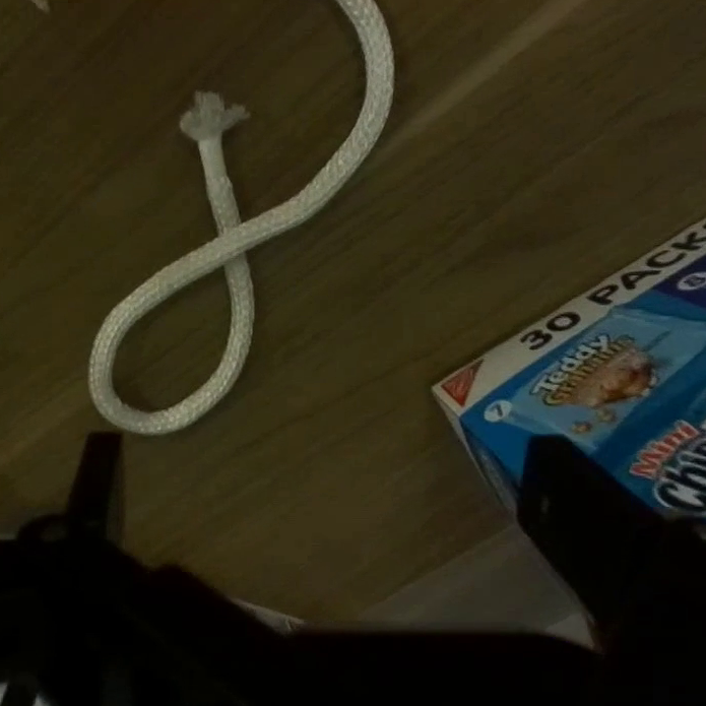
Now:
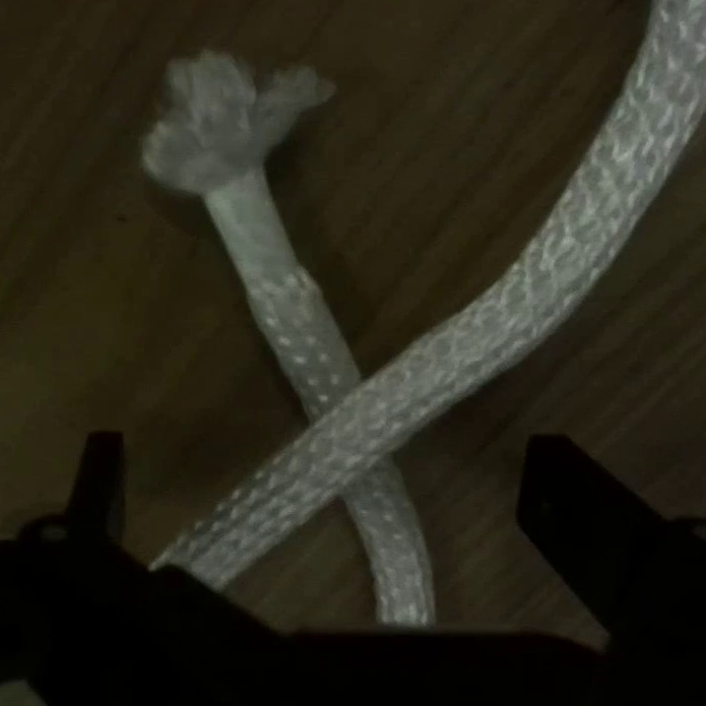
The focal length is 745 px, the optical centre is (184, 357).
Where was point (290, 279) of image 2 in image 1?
[221, 179]
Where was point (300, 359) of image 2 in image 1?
[220, 211]
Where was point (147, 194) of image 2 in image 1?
[176, 136]
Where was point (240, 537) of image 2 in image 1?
[184, 274]
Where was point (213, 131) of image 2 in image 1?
[206, 119]
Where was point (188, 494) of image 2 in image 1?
[164, 262]
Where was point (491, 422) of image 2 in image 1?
[289, 257]
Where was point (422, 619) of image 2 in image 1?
[246, 330]
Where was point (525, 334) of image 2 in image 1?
[299, 216]
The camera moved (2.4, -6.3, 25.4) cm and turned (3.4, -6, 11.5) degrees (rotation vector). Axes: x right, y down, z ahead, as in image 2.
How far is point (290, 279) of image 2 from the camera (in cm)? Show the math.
Match in image 1: (221, 179)
Lens distortion: small
Corrected for the turn = (221, 179) rotated by (-3.4, 6, -11.5) degrees = (267, 212)
Disparity in y = 212 - 279 = -67 px
Pixels from centre = 212 - 357 = -145 px
Depth = (focal length * move down - pixels from centre * move ahead) / disparity = (745 * (-6.3) - (-145) * 25.4) / (-67) = (-4693.5 - (-3683)) / (-67) = -1010.5 / (-67) = 15.1 cm
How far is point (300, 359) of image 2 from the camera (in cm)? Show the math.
Match in image 1: (220, 211)
Lens distortion: small
Corrected for the turn = (220, 211) rotated by (-3.4, 6, -11.5) degrees = (272, 243)
Disparity in y = 243 - 359 = -116 px
Pixels from centre = 243 - 357 = -114 px
Depth = (focal length * move down - pixels from centre * move ahead) / disparity = (745 * (-6.3) - (-114) * 25.4) / (-116) = (-4693.5 - (-2895.6)) / (-116) = -1797.9 / (-116) = 15.5 cm
